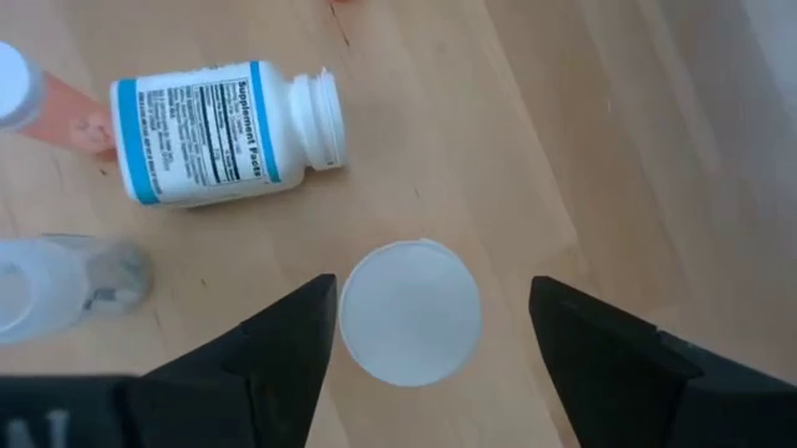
Query: Rotate the picture 90 degrees clockwise. Does the pink bottle near column 51, row 112 end up above or below the white bottle near column 226, row 128?
Result: above
Query: If the white bottle near column 226, row 128 had to be moved to sit on the centre marker, should it go left or right?
Result: right
Query: Say someone nudges the pink bottle near column 51, row 112 straight toward the middle of the picture. Would it slide right or left?
Result: right
